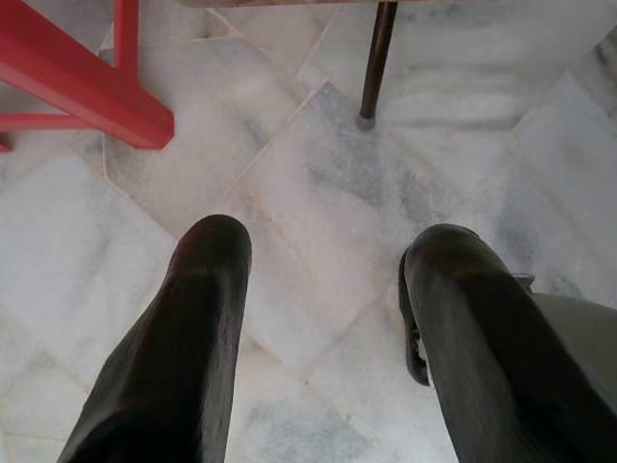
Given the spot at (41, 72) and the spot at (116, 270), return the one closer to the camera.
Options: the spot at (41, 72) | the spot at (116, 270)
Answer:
the spot at (41, 72)
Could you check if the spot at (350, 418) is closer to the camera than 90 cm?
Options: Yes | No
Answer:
Yes
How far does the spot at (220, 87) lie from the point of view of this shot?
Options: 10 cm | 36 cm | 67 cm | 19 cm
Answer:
67 cm
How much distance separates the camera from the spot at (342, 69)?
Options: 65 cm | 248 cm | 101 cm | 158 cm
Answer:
65 cm
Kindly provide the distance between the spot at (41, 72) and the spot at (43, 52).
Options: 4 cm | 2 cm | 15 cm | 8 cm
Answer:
2 cm
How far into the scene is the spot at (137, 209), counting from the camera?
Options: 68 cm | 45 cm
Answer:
68 cm
